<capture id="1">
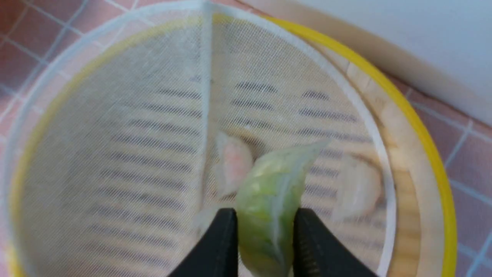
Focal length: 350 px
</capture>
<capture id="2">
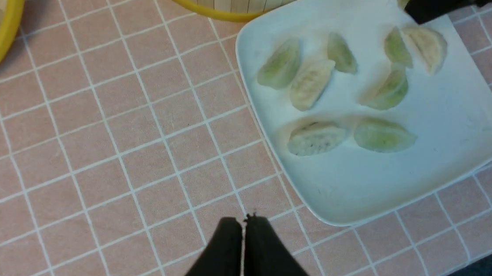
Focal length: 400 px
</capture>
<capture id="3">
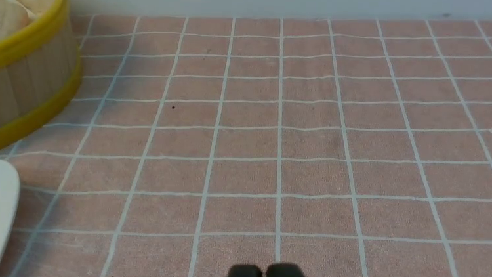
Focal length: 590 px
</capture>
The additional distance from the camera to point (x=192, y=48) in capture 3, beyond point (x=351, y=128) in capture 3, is 11.9cm.
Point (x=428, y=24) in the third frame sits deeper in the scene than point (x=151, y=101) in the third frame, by 11.2cm.
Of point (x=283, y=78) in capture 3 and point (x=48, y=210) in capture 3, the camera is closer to point (x=48, y=210) in capture 3.
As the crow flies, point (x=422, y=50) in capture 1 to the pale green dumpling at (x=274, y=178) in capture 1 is 15.8cm.
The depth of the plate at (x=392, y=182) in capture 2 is 41.1cm.
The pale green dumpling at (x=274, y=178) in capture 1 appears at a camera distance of 12.4cm.
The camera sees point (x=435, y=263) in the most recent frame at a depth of 32.7cm.
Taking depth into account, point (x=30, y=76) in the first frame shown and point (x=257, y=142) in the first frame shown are 22.5cm apart.
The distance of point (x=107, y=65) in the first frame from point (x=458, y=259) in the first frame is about 26.5cm.
